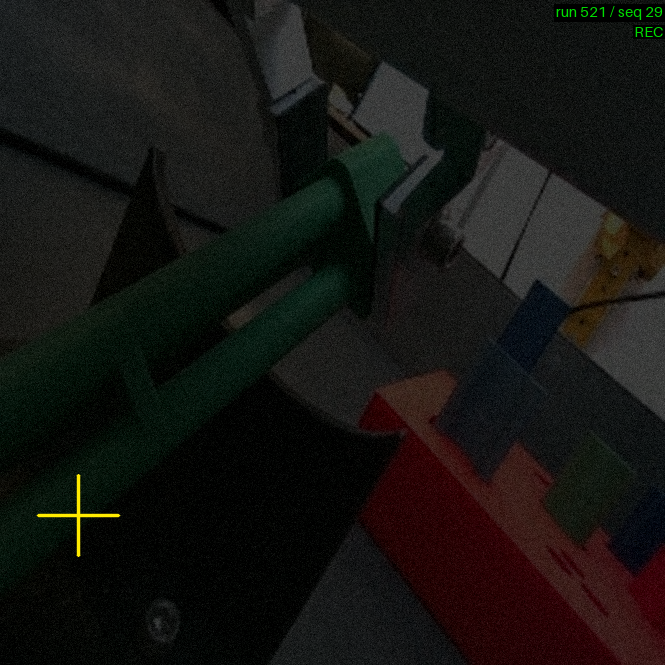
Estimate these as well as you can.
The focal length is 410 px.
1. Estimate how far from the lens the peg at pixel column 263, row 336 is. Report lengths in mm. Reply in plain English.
108 millimetres, roughly.
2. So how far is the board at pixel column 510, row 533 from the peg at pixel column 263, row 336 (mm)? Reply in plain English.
About 153 millimetres, straight-line.
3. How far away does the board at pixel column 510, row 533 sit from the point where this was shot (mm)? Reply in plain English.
The board at pixel column 510, row 533 sits about 192 millimetres away.
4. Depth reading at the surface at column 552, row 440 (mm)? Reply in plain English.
Around 462 millimetres.
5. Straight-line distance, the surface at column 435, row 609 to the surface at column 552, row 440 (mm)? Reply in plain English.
That's roughly 331 millimetres.
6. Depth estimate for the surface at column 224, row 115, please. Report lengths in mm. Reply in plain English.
About 463 millimetres.
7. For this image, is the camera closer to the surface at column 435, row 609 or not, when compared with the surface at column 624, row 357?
Yes.
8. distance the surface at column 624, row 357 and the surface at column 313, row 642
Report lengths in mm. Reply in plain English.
Approximately 562 millimetres.
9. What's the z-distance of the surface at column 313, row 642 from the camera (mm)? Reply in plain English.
About 146 millimetres from the camera.
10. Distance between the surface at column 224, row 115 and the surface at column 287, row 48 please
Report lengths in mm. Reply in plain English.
~369 millimetres
